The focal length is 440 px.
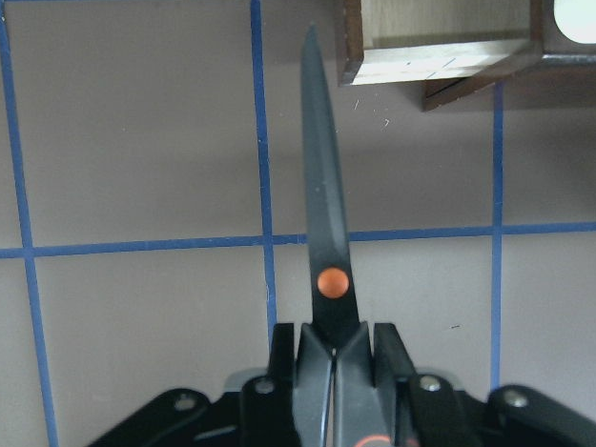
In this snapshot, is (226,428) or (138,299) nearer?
(226,428)

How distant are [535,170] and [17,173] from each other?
521mm

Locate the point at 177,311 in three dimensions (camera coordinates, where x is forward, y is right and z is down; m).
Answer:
(0.453, -0.123, 0.090)

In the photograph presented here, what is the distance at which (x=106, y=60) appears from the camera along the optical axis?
426 mm

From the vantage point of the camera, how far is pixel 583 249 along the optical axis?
46.6 centimetres

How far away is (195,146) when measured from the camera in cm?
43.8

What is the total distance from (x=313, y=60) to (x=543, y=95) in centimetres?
39.8

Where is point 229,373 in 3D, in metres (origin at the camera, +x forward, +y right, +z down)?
(0.462, -0.072, 0.157)

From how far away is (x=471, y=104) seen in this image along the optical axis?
1.462 feet

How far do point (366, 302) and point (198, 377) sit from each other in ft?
0.63

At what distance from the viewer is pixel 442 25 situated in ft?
1.01

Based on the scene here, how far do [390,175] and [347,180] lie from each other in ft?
0.14

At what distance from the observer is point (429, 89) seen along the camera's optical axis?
41.4 cm

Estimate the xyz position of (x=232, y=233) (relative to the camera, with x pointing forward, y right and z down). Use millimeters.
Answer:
(448, -67, 11)

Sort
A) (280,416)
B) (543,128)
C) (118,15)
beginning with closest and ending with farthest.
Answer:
(280,416), (118,15), (543,128)

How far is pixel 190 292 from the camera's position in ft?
1.48

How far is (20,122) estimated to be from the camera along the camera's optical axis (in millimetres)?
428

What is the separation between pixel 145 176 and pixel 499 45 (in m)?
0.33

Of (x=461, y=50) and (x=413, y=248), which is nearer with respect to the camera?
(x=461, y=50)

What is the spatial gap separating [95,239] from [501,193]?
1.363 feet

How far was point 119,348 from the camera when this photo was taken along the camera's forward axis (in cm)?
45.4

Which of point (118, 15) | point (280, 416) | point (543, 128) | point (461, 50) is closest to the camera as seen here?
point (280, 416)

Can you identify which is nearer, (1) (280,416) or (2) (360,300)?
(1) (280,416)
